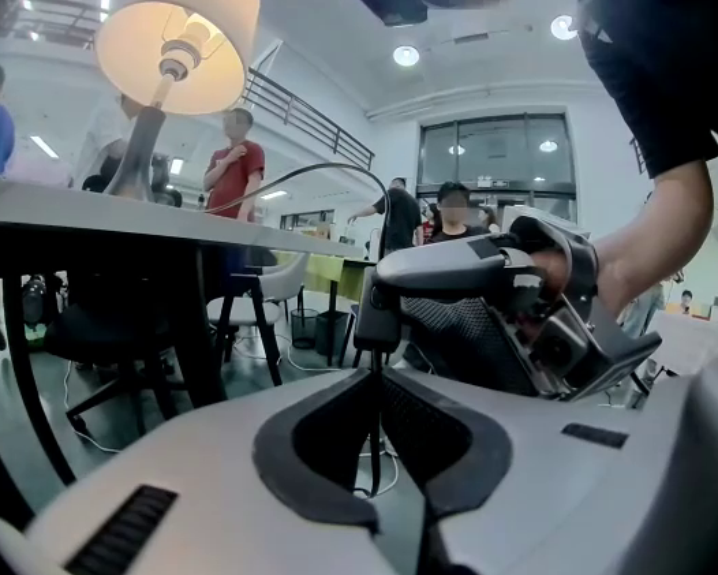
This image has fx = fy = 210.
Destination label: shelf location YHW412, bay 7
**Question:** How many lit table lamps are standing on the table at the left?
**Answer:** There is one lit table lamp.

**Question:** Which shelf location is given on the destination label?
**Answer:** YHW412

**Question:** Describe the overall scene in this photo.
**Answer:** A gripper's dark-tipped jaws are in the foreground of a bright indoor space, with a cable hanging near them and a person's arm reaching in from the right beside another device. On the left, a lit table lamp stands on a table with chairs beneath it. Several people are in the background, near a large window and a railing on an upper level.

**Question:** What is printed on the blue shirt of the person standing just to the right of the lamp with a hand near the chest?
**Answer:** That person's shirt is red, not blue.

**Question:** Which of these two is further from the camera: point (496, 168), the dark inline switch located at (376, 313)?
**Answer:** point (496, 168)

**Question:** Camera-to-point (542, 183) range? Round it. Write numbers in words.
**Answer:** two hundred eighty-three centimetres

